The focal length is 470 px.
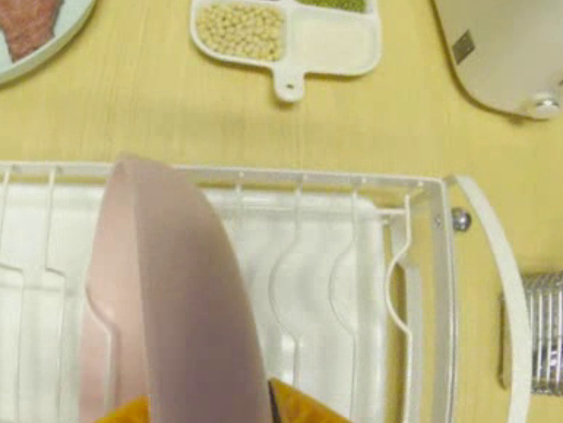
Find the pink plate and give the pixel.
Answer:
[180, 327]

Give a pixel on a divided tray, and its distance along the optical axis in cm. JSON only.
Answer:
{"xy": [285, 19], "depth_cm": 37.1}

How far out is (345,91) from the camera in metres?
0.38

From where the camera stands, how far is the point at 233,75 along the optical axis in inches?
14.09

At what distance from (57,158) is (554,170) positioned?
438 mm

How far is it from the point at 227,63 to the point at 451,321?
272mm

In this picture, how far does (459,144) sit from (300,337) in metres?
0.23

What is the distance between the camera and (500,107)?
379mm

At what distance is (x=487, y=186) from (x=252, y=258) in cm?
21.7

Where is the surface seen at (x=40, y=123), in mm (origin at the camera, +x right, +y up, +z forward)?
(-178, 76, 313)

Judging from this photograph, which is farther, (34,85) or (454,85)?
(454,85)

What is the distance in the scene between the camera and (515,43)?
1.001 ft

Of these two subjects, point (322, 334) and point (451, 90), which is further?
point (451, 90)

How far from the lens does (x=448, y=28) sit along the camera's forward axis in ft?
1.27

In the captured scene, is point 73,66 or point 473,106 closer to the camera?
point 73,66

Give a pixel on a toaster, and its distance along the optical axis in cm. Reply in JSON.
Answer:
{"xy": [524, 19], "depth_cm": 28.4}

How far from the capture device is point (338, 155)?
0.35 metres

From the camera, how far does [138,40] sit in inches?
13.83

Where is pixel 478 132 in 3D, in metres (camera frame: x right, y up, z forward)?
(0.179, 0.080, 0.393)

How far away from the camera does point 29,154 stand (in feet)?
0.99
